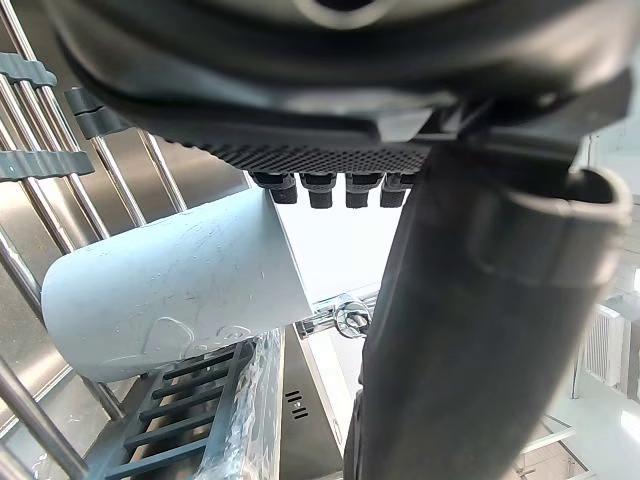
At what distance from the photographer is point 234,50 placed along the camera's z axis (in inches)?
1.63

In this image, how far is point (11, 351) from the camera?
0.140 m

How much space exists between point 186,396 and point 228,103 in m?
0.204

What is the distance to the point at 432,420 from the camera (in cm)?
6.3

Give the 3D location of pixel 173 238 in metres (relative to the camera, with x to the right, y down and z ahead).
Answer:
(-0.071, -0.007, 0.131)

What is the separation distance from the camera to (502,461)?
0.063m

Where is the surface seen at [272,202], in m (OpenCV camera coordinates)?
(-0.026, -0.021, 0.124)

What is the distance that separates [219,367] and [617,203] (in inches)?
8.50

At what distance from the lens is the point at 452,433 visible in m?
0.063

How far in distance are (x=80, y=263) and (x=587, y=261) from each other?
0.185 m

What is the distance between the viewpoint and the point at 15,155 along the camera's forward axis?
0.151 meters

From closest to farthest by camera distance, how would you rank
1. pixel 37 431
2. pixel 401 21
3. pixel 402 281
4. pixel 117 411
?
pixel 401 21
pixel 402 281
pixel 37 431
pixel 117 411

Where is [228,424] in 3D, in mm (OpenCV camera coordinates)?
(-55, 89, 155)

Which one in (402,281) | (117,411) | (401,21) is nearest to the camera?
(401,21)

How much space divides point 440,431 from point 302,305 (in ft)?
0.286

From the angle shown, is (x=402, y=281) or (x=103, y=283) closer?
(x=402, y=281)

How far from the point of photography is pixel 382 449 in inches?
2.77

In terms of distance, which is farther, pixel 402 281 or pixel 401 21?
pixel 402 281

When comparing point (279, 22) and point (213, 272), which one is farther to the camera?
point (213, 272)

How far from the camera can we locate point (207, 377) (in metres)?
0.199

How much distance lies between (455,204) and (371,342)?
39mm

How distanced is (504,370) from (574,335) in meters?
0.014

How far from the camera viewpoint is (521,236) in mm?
47
